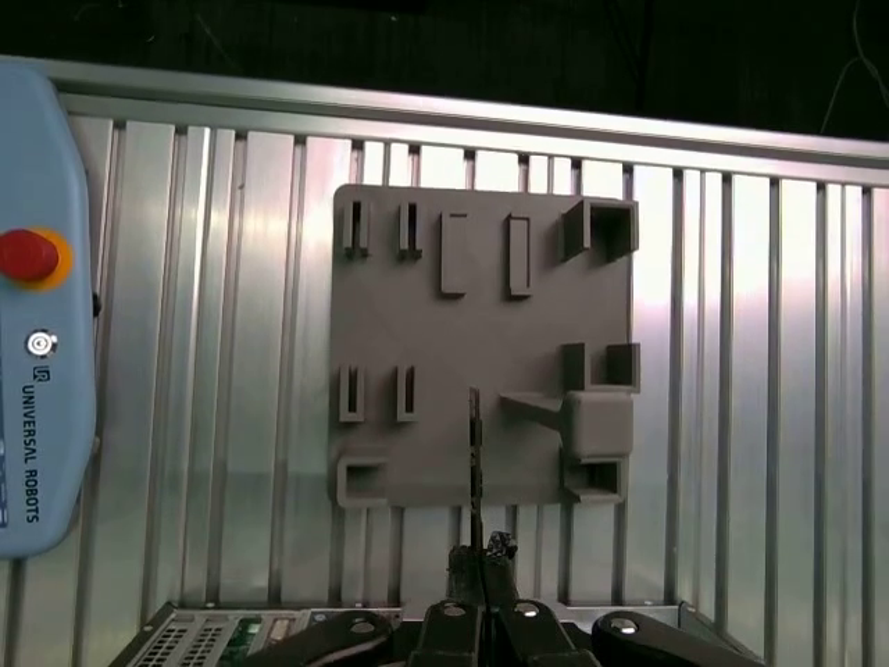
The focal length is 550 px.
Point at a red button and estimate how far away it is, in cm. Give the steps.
Location: (29, 256)
Endpoints: (29, 231), (29, 281)
Size in the image = 281 - 231 = 50 px
Actual size ≈ 2.8 cm
Distance = focal length · actual size / size in the image = 550 · 2.8 / 50 = 30.8 cm
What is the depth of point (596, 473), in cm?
36.6
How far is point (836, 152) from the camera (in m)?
0.42
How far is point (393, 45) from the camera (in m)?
1.22
